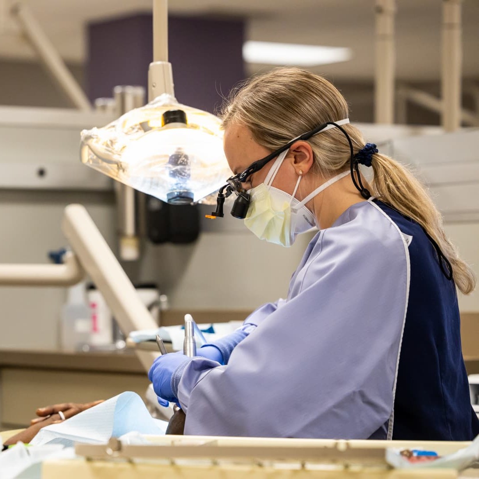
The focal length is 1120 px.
**How far does the camera sit from the face mask at pixel (280, 209)?
(1) 2.8 meters
(2) 1.7 meters**
2

**Is the spot at pixel (14, 186) or the purple nitrile glove at pixel (167, 375) the nearer one?
(1) the purple nitrile glove at pixel (167, 375)
(2) the spot at pixel (14, 186)**
1

**What distance is there between the face mask at pixel (280, 209) and the plastic bottle at pixel (75, 319)?
(1) 0.8 meters
(2) 1.2 meters
(3) 2.3 meters
(4) 1.6 meters**
4

**The dental handpiece at pixel (189, 337) and the spot at pixel (207, 260): which is further from the camera?
(1) the dental handpiece at pixel (189, 337)
(2) the spot at pixel (207, 260)**
2

